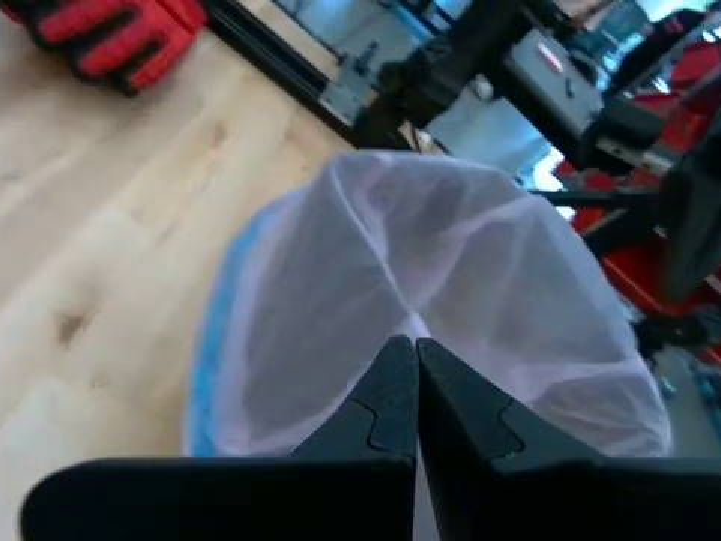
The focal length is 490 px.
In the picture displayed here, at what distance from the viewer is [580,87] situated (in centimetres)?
116.5

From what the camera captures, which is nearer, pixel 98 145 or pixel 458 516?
pixel 458 516

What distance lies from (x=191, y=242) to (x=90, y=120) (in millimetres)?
142

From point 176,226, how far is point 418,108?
36.1cm

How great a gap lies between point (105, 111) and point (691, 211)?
482 millimetres

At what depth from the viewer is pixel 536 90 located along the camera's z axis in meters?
0.948

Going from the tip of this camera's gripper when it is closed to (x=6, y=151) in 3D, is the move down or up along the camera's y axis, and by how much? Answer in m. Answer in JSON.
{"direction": "up", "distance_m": 0.111}

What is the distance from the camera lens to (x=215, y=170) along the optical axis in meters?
0.504

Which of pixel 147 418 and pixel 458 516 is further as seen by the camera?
pixel 147 418

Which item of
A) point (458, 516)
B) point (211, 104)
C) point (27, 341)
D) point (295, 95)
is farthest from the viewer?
point (295, 95)

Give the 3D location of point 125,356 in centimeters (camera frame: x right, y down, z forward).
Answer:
(-16.8, 6.2, 35.1)

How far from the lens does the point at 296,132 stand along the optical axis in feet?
2.069

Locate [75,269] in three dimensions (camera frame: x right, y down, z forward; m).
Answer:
(-0.209, 0.000, 0.362)

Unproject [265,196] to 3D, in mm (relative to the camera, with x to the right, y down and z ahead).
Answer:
(-103, -80, 531)

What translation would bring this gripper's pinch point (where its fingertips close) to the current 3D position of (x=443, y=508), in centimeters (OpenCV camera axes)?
(0.0, 1.8, -3.1)

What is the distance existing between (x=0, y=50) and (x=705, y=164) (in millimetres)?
551

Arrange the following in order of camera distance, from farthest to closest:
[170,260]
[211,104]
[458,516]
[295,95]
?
[295,95] → [211,104] → [170,260] → [458,516]

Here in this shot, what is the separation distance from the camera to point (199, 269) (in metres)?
0.429

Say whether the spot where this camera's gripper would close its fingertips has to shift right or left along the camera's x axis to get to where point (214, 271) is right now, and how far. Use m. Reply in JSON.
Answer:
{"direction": "left", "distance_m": 0.144}

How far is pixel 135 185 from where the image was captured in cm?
43.4

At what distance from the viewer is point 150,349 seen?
0.365 m

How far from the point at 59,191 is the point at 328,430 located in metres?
0.405

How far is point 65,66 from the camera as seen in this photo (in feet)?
1.490

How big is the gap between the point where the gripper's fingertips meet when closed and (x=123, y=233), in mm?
361

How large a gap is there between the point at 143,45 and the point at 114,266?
0.723 ft

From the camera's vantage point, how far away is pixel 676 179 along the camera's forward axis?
0.993 ft

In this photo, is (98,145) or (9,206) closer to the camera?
(9,206)
